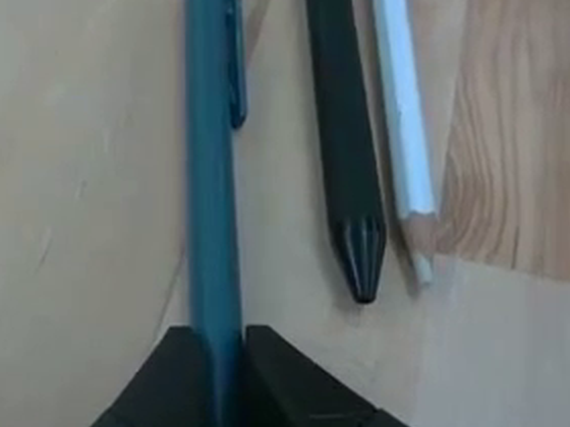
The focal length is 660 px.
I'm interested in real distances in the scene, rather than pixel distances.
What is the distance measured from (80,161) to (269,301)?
0.159ft

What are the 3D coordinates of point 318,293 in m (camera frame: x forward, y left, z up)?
(0.122, -0.005, -0.014)

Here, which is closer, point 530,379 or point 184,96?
point 530,379

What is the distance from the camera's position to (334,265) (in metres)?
0.125

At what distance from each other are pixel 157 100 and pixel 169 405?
3.26 inches

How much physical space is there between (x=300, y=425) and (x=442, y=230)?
6.6cm

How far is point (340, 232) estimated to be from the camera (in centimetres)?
12.3

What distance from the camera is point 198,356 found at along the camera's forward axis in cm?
9.4

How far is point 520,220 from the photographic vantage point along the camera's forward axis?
0.439 feet

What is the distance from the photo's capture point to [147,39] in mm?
151

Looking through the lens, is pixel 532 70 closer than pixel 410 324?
No

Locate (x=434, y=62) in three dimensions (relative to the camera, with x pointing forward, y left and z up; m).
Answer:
(0.153, -0.031, 0.033)

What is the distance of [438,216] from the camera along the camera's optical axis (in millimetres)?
133

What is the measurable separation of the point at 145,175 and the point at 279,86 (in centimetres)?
3.6

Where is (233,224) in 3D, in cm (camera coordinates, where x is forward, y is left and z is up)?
(12.0, 1.0, -0.2)

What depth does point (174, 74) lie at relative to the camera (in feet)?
0.479

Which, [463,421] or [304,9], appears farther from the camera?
[304,9]

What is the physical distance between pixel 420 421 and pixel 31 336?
6.7 cm

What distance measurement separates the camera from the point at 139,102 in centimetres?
14.1

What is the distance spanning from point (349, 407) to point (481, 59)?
100mm

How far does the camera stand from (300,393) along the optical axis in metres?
0.082
